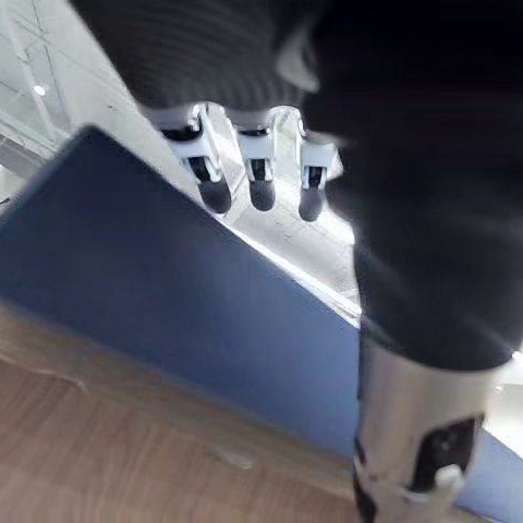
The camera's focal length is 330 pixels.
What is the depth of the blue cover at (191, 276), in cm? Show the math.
Actual size ~ 3.4 cm
Edge pixels: (151, 365), (216, 223)
Size in pixels = sqrt((216 - 151)**2 + (365 - 223)**2) = 156 px
Depth = focal length * actual size / size in pixels = 330 * 3.4 / 156 = 7.2 cm
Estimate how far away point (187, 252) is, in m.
0.073
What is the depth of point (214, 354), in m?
0.071
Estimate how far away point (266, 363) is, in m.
0.081
